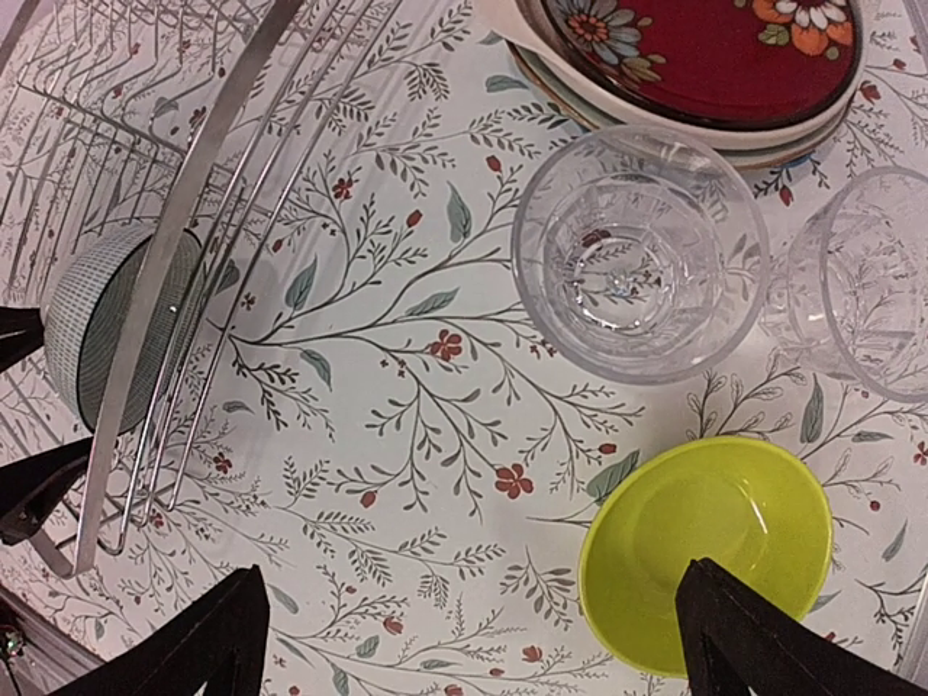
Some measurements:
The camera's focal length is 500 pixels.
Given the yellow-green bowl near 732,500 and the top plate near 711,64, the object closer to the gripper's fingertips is the yellow-green bowl.
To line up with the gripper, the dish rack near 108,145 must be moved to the right in this image.
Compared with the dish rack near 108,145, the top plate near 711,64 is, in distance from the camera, closer.
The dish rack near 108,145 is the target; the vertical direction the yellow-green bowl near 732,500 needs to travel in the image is up.
